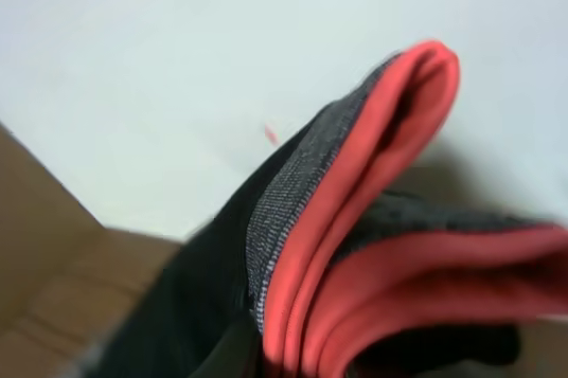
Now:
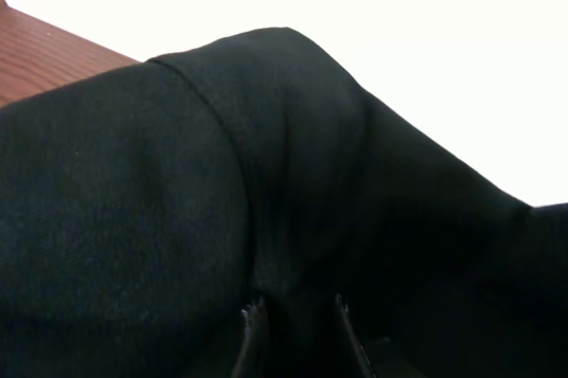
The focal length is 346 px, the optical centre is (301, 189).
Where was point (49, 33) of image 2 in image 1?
[122, 233]
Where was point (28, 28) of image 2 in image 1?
[111, 233]
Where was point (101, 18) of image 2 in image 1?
[146, 221]
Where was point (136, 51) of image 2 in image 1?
[167, 232]
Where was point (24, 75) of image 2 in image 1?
[116, 264]
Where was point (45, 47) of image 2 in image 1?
[121, 243]
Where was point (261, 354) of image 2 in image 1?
on the gripper
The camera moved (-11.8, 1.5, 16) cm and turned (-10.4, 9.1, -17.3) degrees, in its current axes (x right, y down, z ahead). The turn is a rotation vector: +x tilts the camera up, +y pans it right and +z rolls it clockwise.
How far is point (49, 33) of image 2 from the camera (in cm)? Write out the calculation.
Match in image 1: (122, 233)
Lens distortion: small
Corrected for the turn = (122, 233) rotated by (10.4, -9.1, 17.3) degrees = (48, 102)
Shift in y = 102 - 33 = 69 px
Pixels from centre = 102 - 189 = -87 px
Depth = (focal length × move down - pixels from centre × move ahead) / shift = (346 × 1.5 - (-87) × 16) / 69 = (519 - (-1392)) / 69 = 1911 / 69 = 27.7 cm
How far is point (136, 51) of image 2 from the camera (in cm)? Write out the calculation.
Match in image 1: (167, 232)
Lens distortion: small
Corrected for the turn = (167, 232) rotated by (10.4, -9.1, 17.3) degrees = (101, 117)
Shift in y = 117 - 51 = 66 px
Pixels from centre = 117 - 189 = -72 px
Depth = (focal length × move down - pixels from centre × move ahead) / shift = (346 × 1.5 - (-72) × 16) / 66 = (519 - (-1152)) / 66 = 1671 / 66 = 25.3 cm
